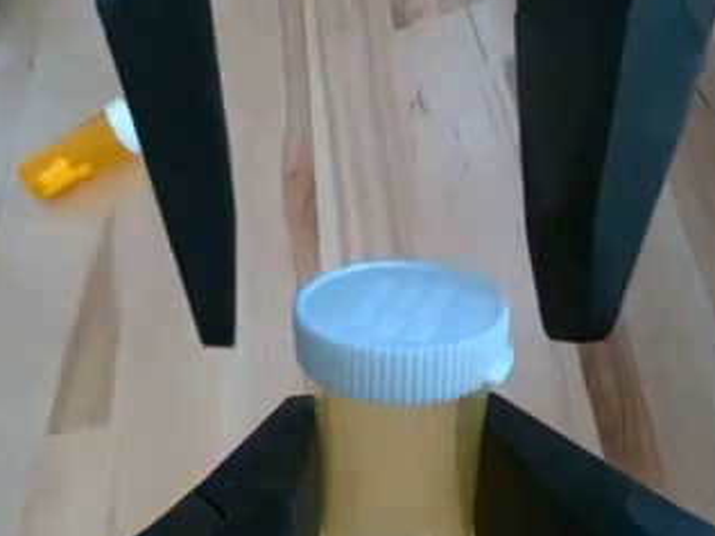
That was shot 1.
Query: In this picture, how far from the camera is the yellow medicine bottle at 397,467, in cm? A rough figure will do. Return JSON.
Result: {"value_cm": 9}
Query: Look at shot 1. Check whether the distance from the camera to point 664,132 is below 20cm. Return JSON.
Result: {"value": true}
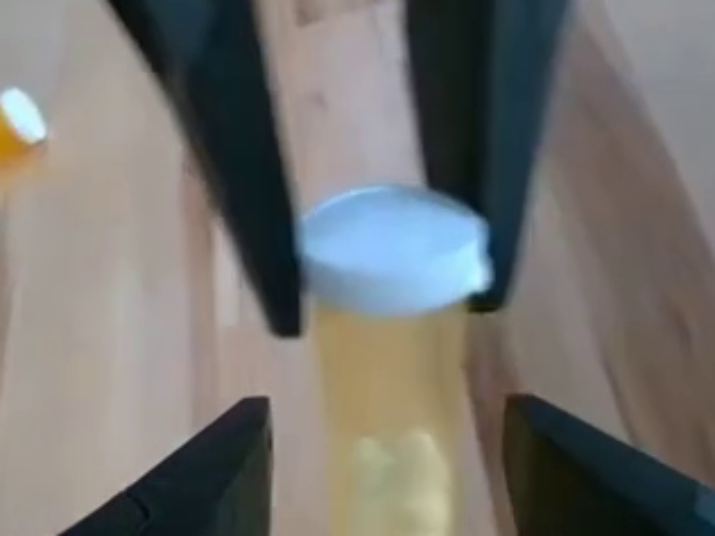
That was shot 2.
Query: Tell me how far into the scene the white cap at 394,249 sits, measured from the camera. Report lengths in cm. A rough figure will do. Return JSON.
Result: {"value_cm": 10}
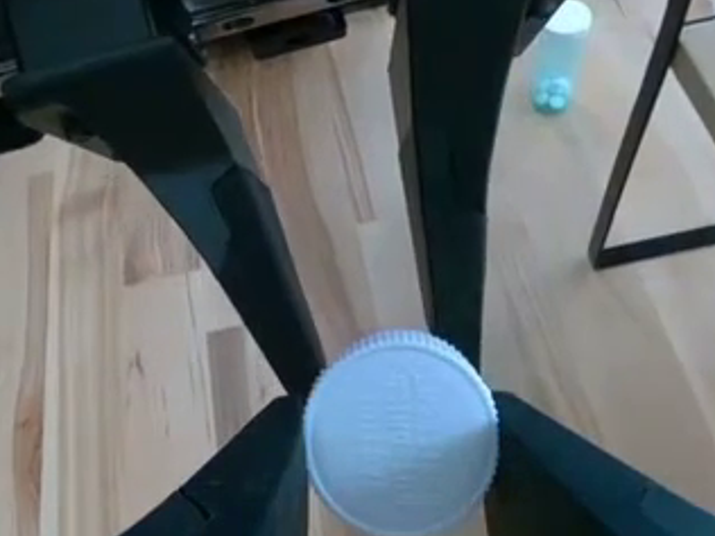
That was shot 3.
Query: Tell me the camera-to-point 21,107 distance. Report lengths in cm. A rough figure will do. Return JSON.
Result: {"value_cm": 12}
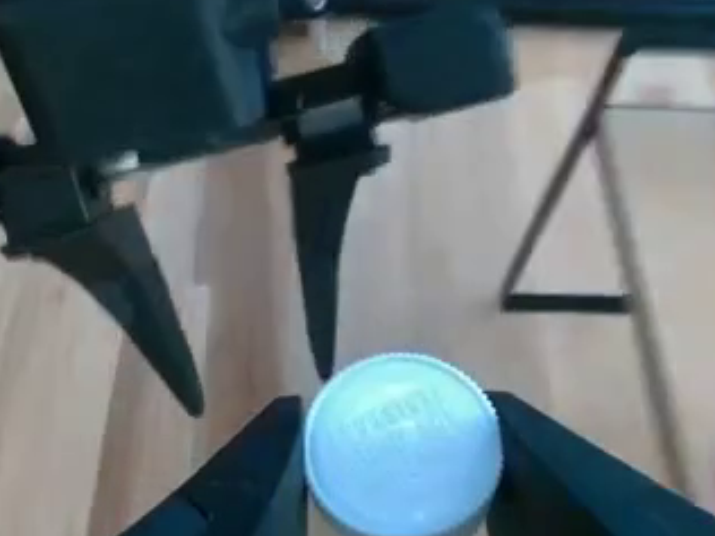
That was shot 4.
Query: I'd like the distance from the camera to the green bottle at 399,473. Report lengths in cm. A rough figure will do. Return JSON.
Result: {"value_cm": 9}
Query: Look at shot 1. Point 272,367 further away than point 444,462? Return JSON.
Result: {"value": true}
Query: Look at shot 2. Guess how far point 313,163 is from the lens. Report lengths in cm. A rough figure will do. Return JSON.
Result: {"value_cm": 30}
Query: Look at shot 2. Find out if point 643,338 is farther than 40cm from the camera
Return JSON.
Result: {"value": false}
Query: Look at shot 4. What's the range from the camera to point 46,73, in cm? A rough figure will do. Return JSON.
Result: {"value_cm": 17}
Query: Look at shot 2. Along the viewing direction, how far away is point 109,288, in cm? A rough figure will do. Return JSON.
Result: {"value_cm": 30}
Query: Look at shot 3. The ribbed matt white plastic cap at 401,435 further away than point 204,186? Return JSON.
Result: {"value": false}
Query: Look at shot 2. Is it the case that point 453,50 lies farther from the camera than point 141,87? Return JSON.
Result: {"value": false}
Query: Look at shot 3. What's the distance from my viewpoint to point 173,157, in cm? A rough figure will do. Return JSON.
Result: {"value_cm": 13}
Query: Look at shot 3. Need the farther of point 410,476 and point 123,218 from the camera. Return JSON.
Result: {"value": "point 123,218"}
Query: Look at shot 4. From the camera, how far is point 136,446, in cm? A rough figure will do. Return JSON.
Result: {"value_cm": 34}
